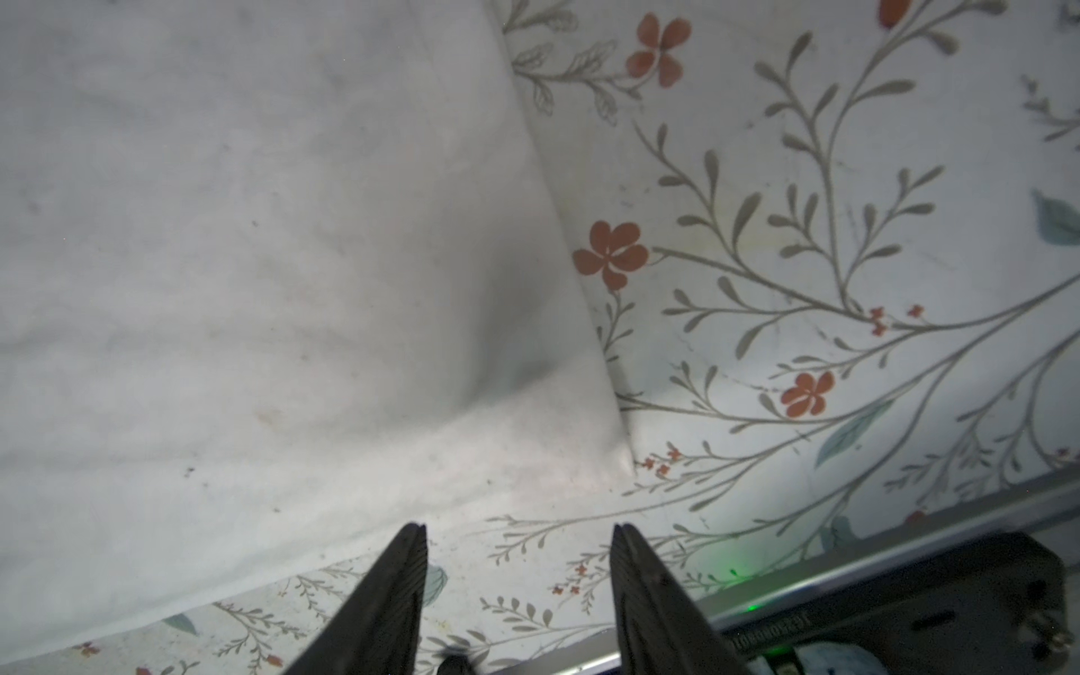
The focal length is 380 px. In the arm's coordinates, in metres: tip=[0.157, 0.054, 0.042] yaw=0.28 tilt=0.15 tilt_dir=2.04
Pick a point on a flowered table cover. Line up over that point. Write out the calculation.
Flowered table cover: pixel (819, 234)
Spot straight below the gripper: (520, 451)
Error right in the image ≈ 0.083 m
Error up in the image ≈ 0.068 m
Image right, in the arm's axes = (cos(yaw), sin(yaw)) = (cos(0.28), sin(0.28)) = (0.961, 0.276)
Image up, in the arm's axes = (-sin(yaw), cos(yaw)) = (-0.276, 0.961)
Move = error right · image right + error up · image up = 0.083 · (0.961, 0.276) + 0.068 · (-0.276, 0.961) = (0.061, 0.088) m
New position = tip + move = (0.157, 0.054) + (0.061, 0.088) = (0.218, 0.142) m
Distance to move = √(0.061² + 0.088²) = 0.107 m
Lined up already (within 0.02 m)? 0.107 ≥ 0.02, so no
